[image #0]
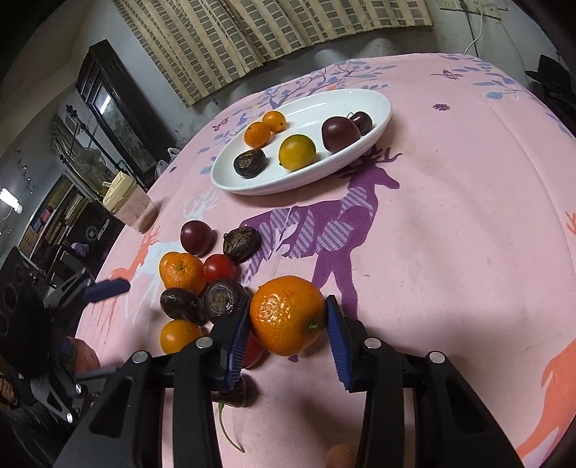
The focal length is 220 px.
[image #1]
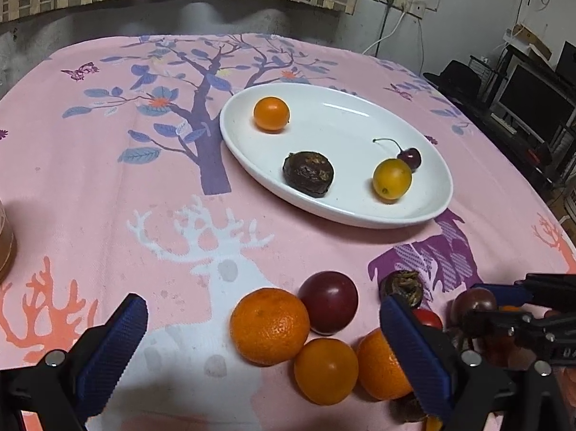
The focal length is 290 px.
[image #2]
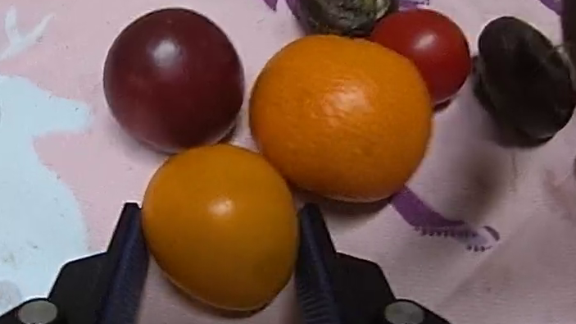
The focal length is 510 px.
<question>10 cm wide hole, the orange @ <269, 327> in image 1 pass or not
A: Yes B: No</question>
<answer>A</answer>
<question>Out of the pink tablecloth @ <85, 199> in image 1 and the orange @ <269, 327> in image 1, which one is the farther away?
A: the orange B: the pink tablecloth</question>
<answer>B</answer>
